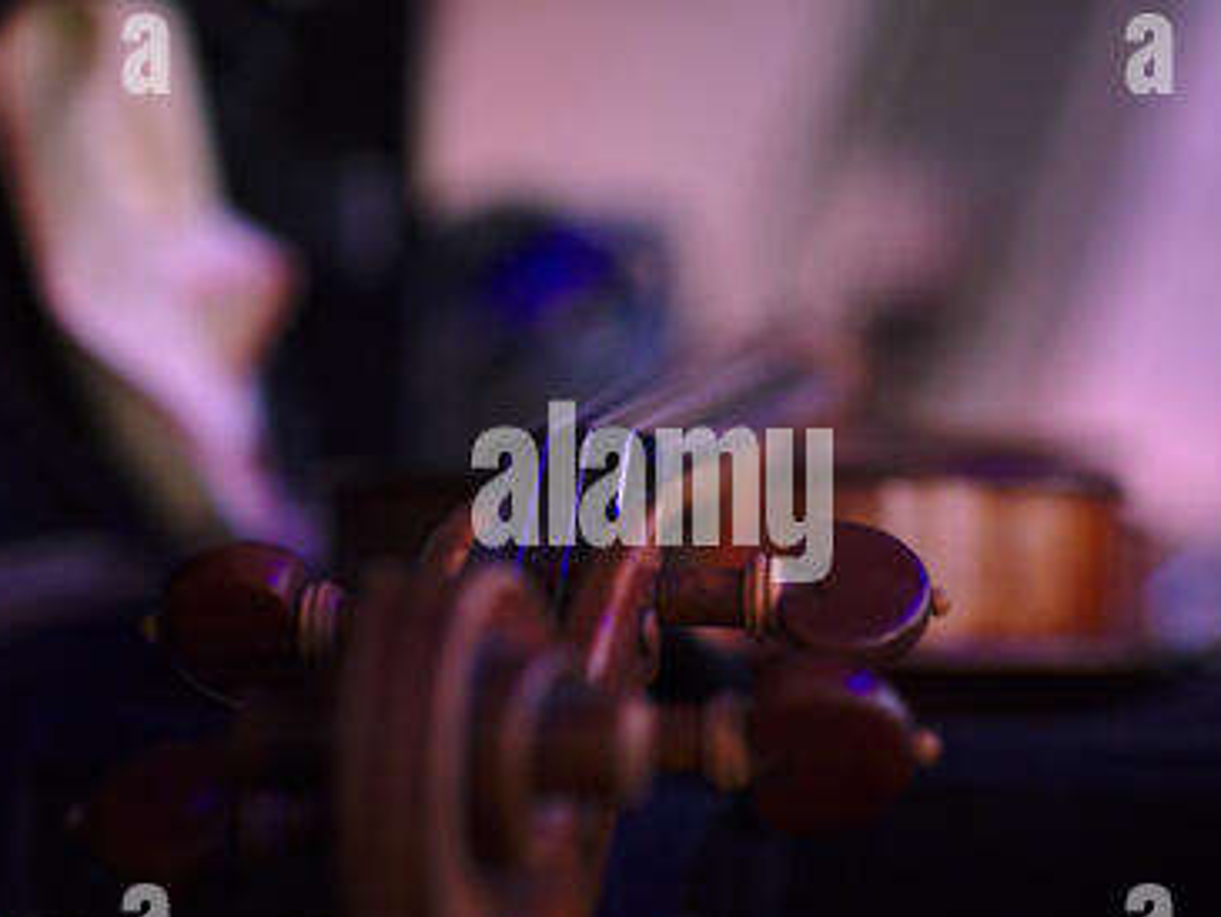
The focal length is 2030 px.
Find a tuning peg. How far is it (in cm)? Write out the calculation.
Position in the image: (814, 610)
Opposite edges: (657, 597), (945, 600)
Size in the image = sqrt((945 - 657)^2 + (600 - 597)^2) = 288 px
Physical size: about 4.5 cm
Distance = focal length * physical size / size in the image = 2030 * 4.5 / 288 = 31.7 cm
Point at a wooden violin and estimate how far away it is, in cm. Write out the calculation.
Position in the image: (510, 731)
Opposite edges: (95, 804), (918, 637)
Size in the image = sqrt((918 - 95)^2 + (804 - 637)^2) = 840 px
Physical size: about 11.6 cm
Distance = focal length * physical size / size in the image = 2030 * 11.6 / 840 = 28.0 cm
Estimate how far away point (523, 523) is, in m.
0.334
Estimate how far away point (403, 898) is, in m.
0.260
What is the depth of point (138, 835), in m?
0.297
